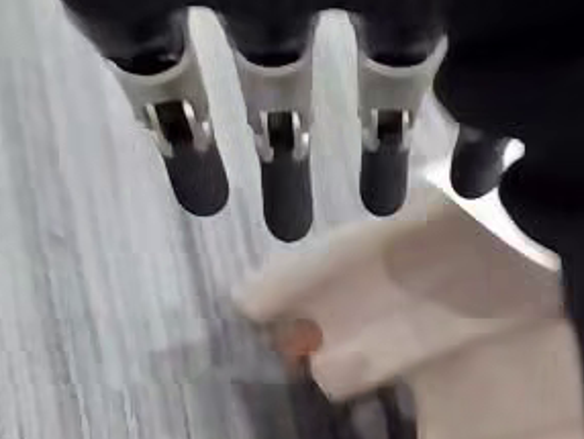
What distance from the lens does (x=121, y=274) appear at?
0.665 m

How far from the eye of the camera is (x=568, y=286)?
0.238ft

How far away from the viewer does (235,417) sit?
0.653 metres

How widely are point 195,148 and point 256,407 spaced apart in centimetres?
55.6

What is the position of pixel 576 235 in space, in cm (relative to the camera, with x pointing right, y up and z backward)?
(3.2, -0.2, -6.7)

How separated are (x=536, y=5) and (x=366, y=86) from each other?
0.085 metres

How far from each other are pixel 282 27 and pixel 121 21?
30 millimetres

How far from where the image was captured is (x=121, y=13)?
0.099 m

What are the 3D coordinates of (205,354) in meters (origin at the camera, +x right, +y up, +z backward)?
(-0.092, -0.146, -0.663)

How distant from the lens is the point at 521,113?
0.220 feet

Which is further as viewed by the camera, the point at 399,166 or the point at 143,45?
the point at 399,166

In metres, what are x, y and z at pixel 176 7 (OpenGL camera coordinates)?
(-0.016, 0.030, -0.097)

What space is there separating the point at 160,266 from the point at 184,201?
0.530 m

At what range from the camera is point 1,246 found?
0.635m

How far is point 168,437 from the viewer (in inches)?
24.37

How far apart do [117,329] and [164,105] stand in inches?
21.01

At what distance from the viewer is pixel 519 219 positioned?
0.242 ft

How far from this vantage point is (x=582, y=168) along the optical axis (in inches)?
2.55

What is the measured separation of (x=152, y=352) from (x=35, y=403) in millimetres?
117
